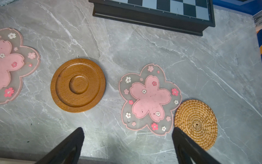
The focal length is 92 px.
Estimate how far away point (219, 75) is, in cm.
25.3
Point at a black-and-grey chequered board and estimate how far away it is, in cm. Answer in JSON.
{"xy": [155, 8], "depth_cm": 22.4}
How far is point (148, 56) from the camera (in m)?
0.238
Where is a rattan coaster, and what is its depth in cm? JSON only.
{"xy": [196, 123], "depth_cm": 21.5}
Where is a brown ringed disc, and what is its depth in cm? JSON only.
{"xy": [78, 85], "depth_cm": 20.0}
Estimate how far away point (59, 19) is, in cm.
22.9
